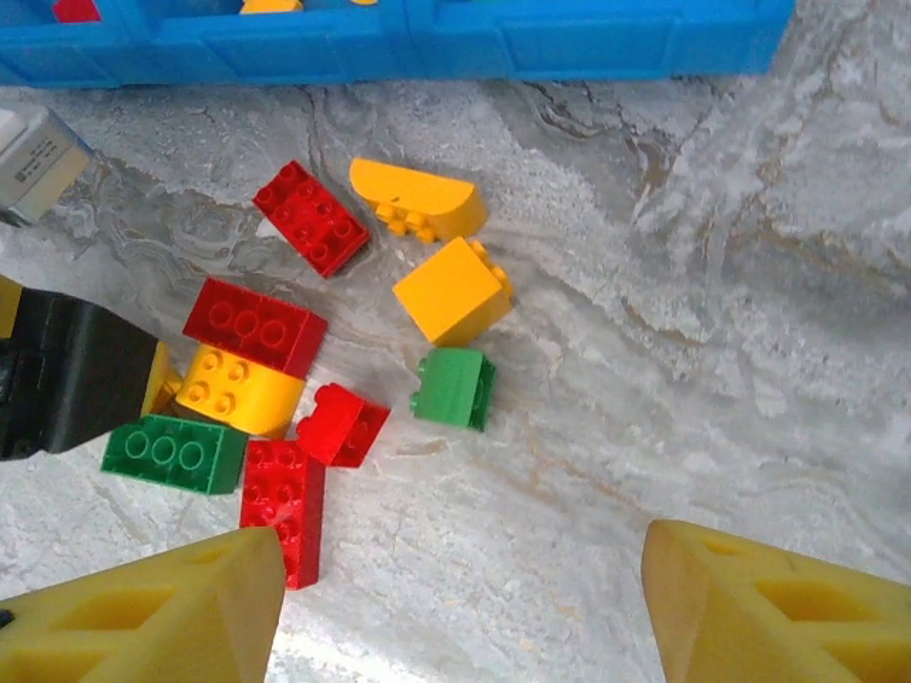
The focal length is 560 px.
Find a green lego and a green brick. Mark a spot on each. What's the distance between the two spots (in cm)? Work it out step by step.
Green lego: at (457, 376), depth: about 22.9 cm
Green brick: at (172, 451), depth: about 26.7 cm
Gap in the image plane: about 14.3 cm
Depth gap = 26.7 - 22.9 = 3.8 cm
Total distance = sqrt(gap in the image plane^2 + depth gap^2) = sqrt(14.3^2 + 3.8^2) = 14.8 cm
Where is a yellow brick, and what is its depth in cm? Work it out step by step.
Location: (457, 292)
Opposite edges: (417, 325), (493, 265)
Size in pixels = sqrt((493 - 417)^2 + (325 - 265)^2) = 97 px
True size: about 4.2 cm
Distance = focal length * true size / size in pixels = 560 * 4.2 / 97 = 24.2 cm
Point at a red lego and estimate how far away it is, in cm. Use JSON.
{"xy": [279, 335], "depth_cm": 26.4}
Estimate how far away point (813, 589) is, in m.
0.070
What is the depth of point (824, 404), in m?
0.220
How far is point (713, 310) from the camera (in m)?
0.239
